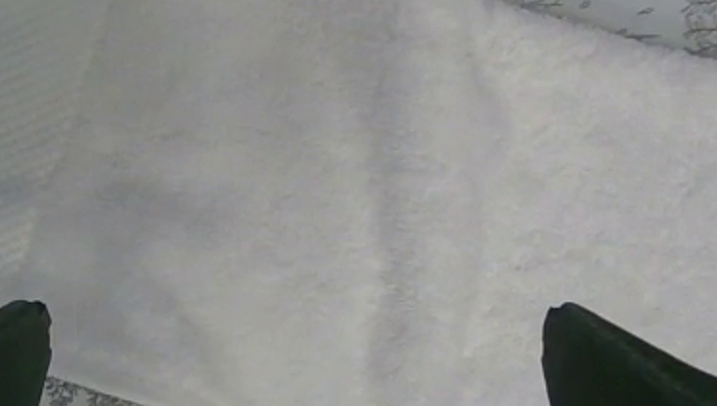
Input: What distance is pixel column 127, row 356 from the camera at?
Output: about 31.8 centimetres
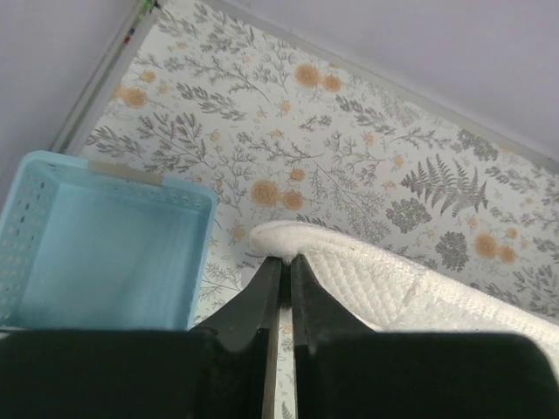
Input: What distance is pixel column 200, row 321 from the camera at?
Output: about 48.0 centimetres
